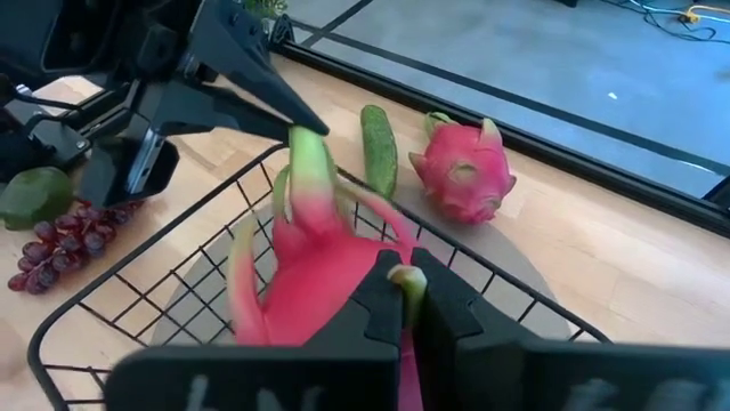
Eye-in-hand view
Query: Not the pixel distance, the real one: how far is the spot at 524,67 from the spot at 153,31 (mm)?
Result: 2240 millimeters
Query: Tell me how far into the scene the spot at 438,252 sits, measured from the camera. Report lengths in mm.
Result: 381 millimeters
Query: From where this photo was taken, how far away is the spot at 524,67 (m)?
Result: 2.056 meters
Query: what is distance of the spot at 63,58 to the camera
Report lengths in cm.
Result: 16.3 centimeters
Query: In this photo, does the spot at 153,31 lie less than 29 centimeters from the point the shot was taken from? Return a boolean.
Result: true
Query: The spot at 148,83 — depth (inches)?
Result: 7.6 inches
